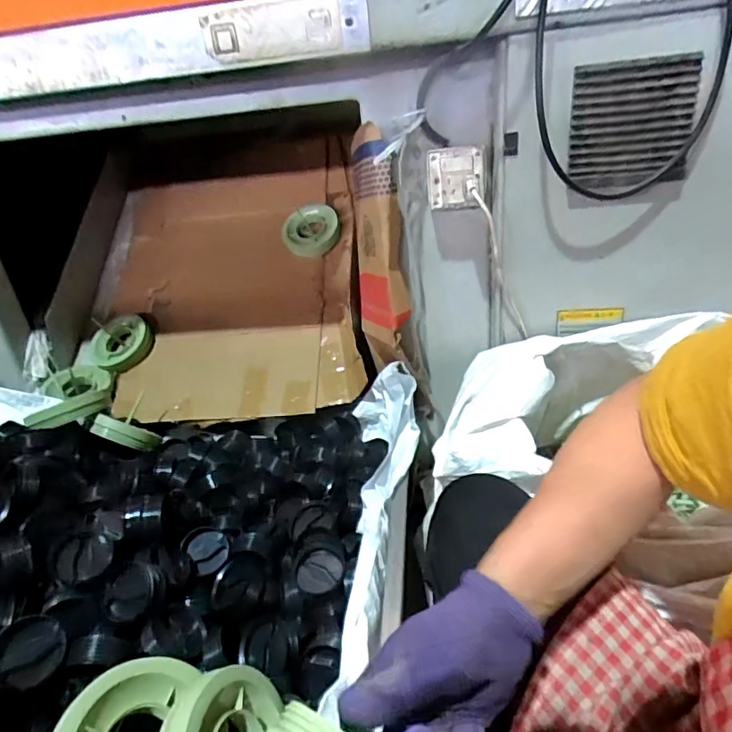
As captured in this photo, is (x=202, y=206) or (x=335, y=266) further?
(x=202, y=206)

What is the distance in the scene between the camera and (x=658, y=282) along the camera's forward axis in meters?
0.754

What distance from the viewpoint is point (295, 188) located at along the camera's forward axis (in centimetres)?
120.7

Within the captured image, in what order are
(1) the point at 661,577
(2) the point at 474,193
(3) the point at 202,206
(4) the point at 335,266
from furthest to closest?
(3) the point at 202,206 > (4) the point at 335,266 > (2) the point at 474,193 > (1) the point at 661,577

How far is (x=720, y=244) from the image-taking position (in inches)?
28.10

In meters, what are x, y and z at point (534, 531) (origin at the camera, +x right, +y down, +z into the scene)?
(0.112, 0.110, 0.336)

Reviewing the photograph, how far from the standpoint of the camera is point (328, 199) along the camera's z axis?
1241mm

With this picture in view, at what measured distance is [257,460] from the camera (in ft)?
2.960

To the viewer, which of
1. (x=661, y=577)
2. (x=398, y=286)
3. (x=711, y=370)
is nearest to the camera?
(x=711, y=370)

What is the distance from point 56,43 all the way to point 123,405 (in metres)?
0.623

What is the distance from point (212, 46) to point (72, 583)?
694mm

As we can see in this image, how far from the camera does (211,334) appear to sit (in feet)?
3.469

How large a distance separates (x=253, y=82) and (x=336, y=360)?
1.621ft

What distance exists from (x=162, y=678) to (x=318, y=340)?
0.662 metres

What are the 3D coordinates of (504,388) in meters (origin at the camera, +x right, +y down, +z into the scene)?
(0.173, 0.028, 0.629)

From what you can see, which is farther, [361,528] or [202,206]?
[202,206]

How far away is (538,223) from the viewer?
2.402 feet

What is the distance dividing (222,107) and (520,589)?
755 mm

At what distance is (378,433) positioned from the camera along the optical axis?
3.214 feet

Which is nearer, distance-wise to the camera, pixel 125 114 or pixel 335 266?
pixel 125 114

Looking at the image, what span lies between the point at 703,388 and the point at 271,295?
3.125 feet

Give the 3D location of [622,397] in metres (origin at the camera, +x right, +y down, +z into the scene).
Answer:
(0.193, 0.024, 0.380)

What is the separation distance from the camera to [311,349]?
988 mm
